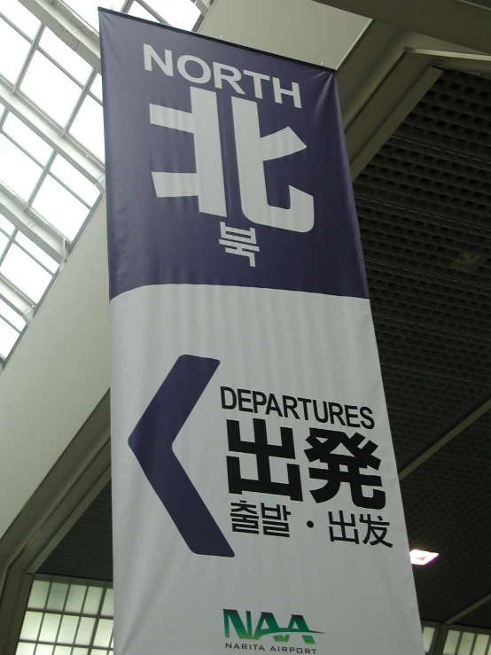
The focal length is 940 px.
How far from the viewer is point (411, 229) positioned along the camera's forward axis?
835 cm

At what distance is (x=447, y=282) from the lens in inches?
356

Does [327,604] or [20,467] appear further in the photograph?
[20,467]

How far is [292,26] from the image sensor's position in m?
6.72

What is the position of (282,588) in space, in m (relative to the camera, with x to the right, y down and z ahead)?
(0.14, 0.96, 3.44)

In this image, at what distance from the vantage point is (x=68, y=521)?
12453 millimetres

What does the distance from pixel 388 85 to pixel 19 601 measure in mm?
10191

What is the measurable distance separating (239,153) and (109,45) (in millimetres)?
857

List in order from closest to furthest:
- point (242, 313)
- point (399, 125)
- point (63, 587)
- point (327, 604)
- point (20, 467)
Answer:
point (327, 604)
point (242, 313)
point (399, 125)
point (20, 467)
point (63, 587)

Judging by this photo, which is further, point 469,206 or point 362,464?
point 469,206

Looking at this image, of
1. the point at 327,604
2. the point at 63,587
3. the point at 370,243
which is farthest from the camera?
the point at 63,587

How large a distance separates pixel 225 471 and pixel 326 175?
72.8 inches

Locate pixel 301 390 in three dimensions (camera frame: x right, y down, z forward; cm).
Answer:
(24, 27, 395)

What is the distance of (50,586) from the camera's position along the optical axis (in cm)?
1538

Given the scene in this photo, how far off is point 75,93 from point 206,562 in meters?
8.96

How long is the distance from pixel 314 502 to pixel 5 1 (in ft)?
29.9

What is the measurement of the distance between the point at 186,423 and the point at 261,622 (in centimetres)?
81

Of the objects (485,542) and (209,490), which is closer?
(209,490)

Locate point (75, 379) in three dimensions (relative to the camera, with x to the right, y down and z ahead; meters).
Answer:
(-2.00, 0.61, 10.99)

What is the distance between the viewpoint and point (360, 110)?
21.7 ft

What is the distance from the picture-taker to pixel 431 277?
901 centimetres

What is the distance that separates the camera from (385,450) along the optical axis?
3.91m

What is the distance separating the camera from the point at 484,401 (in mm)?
10875
